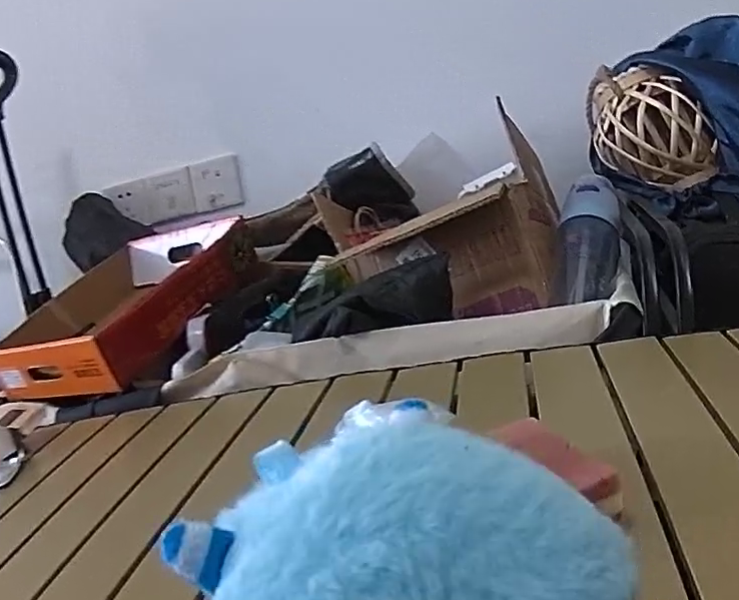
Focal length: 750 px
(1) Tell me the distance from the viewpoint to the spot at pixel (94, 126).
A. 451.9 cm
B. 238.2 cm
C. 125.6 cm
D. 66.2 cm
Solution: C
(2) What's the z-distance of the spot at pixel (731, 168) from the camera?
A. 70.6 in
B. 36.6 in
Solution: B
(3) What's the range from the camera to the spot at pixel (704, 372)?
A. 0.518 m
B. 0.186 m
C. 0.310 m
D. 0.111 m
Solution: A
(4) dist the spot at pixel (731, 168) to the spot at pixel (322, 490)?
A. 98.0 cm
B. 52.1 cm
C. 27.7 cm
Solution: A
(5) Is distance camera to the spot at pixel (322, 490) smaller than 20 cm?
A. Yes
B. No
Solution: A
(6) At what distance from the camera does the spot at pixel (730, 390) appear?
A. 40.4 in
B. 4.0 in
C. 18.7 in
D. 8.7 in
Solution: C
